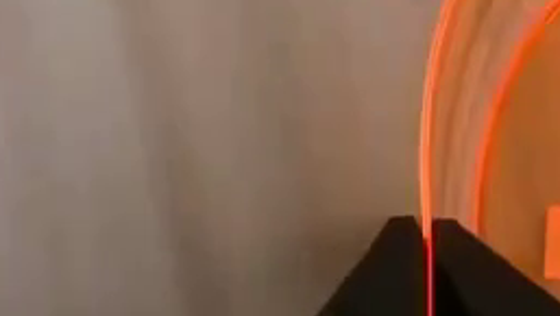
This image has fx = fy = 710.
true distance the surface at [327, 120] to the surface at [59, 197]:
4 centimetres
true distance the surface at [62, 181] to the surface at [330, 151]:
4 centimetres
true distance the surface at [495, 245] to the surface at [134, 232]:
6 centimetres
depth reading for the surface at [134, 232]:
12 centimetres
the surface at [550, 114] depth from viewpoint:
13 centimetres
range to the surface at [330, 151]:
12 centimetres
depth reading for the surface at [62, 181]:
12 centimetres
